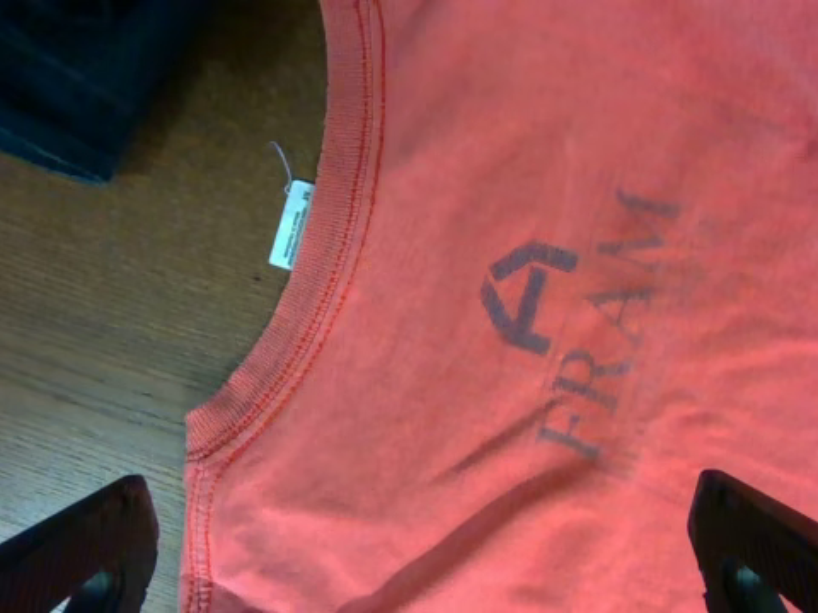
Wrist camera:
How far should I advance the hand so its fingertips are level with the white label in centimetres? Leave out the unit.
12.8

Looking at the image, how far left or right of the fingertips is the T-shirt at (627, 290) in centimetres?
7.1 to the right

move needed by the fingertips to reach the dark garment at (38, 70), gripper frame
Report lengths in centimetres.
12.5 to the left / 6.3 up / 12.1 forward

What left/right and up/down correction puts the white label dead ahead of the jaws in centimetres?
4.7 to the left / 1.8 up

How far does the hand need to go straight ahead to be even with the T-shirt in centimetres? Leave out the unit.
10.5

